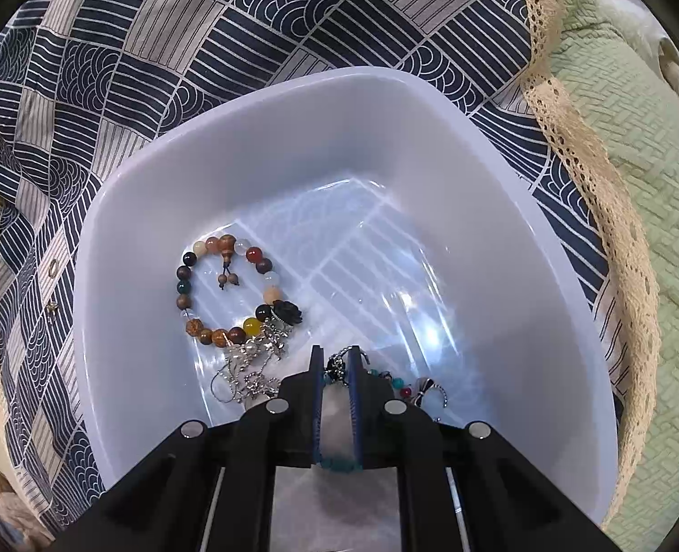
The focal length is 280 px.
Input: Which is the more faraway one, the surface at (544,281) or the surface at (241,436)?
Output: surface at (544,281)
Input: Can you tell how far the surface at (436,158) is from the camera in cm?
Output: 12.8
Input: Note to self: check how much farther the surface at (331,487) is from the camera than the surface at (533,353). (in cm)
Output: 2.5
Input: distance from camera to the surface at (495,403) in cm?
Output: 12.2
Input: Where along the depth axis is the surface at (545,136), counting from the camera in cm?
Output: 14.5
